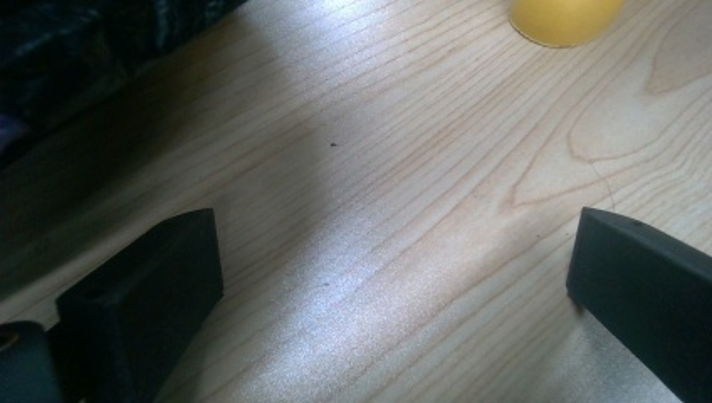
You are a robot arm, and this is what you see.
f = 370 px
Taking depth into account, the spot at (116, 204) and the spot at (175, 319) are 0.06 metres apart.
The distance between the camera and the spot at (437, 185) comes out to 0.11 metres.
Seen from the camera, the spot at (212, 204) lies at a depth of 0.11 metres.
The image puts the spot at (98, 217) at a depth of 0.11 metres.
